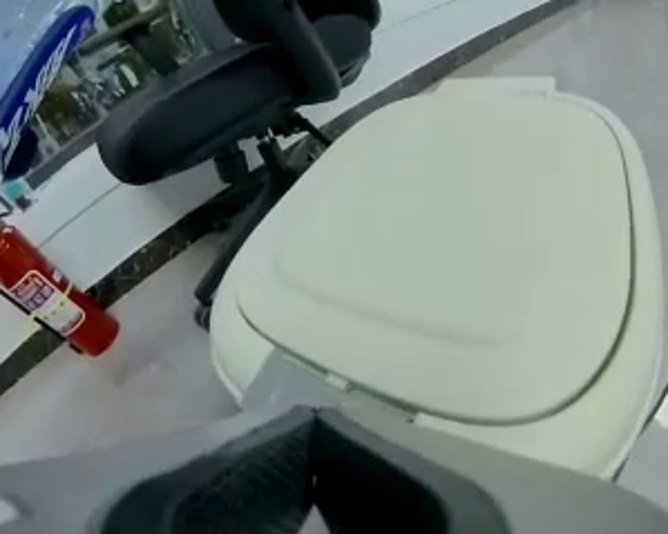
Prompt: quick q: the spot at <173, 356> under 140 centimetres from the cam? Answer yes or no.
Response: yes

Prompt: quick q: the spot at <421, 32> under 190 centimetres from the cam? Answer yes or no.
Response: yes

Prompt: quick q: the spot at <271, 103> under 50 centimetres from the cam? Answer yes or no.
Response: yes

